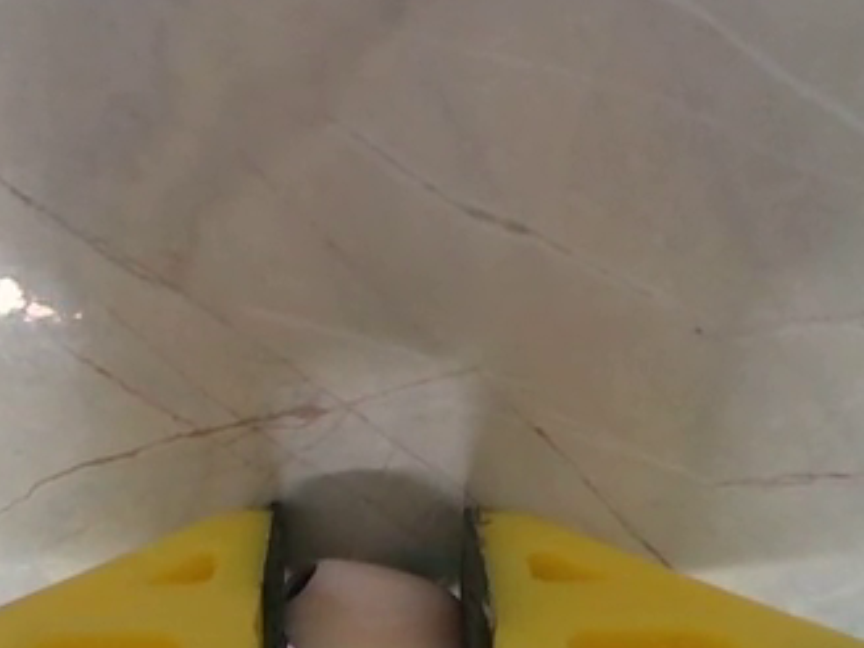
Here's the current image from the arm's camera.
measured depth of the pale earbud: 88 mm
